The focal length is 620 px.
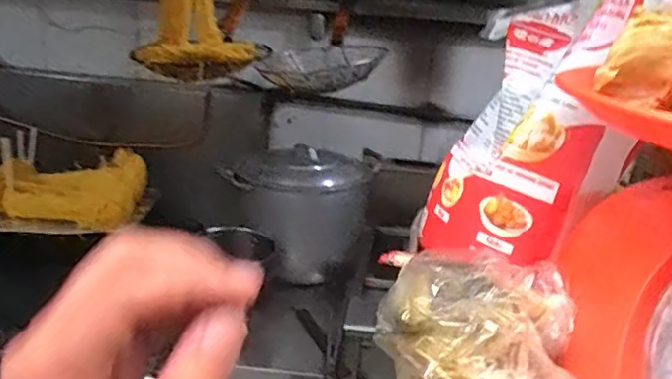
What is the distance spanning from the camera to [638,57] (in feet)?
0.798

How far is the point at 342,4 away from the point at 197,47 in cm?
56.4

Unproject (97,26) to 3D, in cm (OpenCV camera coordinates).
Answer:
(-79.4, -54.5, 207.3)

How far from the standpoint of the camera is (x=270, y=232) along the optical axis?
4.956 ft

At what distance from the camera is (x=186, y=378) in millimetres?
214

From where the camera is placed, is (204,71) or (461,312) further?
(204,71)

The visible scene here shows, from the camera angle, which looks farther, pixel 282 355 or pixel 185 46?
pixel 282 355

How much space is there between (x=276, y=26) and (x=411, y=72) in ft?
1.283

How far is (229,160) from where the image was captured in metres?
1.834

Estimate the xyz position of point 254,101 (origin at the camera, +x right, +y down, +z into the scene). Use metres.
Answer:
(-0.234, -0.255, 1.791)

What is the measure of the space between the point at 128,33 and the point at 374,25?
96.0cm

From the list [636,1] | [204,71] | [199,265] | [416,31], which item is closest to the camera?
[199,265]

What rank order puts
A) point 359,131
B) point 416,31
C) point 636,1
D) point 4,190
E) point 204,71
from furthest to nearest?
1. point 359,131
2. point 416,31
3. point 4,190
4. point 204,71
5. point 636,1

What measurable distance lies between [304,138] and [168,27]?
68.9cm

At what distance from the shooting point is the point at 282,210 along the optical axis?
151.7cm

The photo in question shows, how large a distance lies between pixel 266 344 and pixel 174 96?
73.1cm

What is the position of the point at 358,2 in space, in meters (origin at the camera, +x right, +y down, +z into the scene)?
(0.062, -0.505, 1.663)

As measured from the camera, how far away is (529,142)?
333 millimetres

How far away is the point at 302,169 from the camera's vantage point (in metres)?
1.515

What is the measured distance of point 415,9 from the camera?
162.8 centimetres

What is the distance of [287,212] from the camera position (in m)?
1.520

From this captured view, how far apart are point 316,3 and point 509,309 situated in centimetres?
152.3
